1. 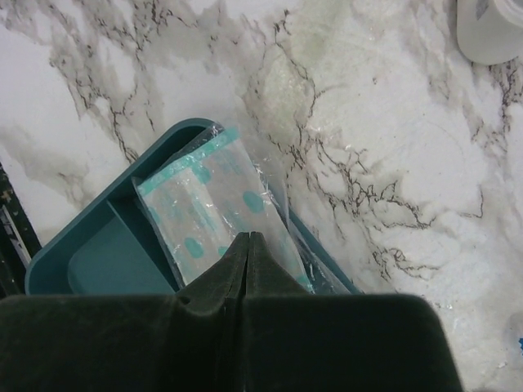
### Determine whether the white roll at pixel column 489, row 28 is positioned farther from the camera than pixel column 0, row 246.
No

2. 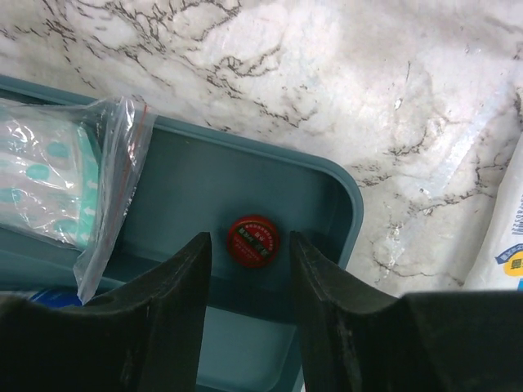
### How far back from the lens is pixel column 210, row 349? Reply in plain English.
Pixel column 210, row 349 is at a depth of 7.2 in.

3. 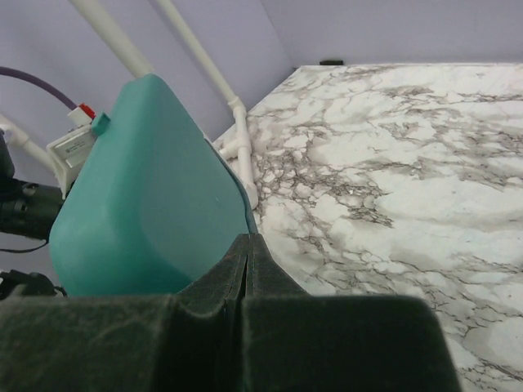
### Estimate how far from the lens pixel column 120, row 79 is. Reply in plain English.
The camera sees pixel column 120, row 79 at a depth of 28.2 in.

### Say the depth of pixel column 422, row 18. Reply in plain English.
The camera is separated from pixel column 422, row 18 by 21.5 in.

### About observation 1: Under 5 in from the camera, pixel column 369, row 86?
No

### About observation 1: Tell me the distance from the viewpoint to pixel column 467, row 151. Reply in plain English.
Looking through the camera, pixel column 467, row 151 is about 6.7 in away.

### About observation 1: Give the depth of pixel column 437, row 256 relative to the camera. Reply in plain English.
Seen from the camera, pixel column 437, row 256 lies at a depth of 6.9 in.

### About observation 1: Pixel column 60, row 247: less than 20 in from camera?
Yes

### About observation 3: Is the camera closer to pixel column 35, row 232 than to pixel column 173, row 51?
Yes

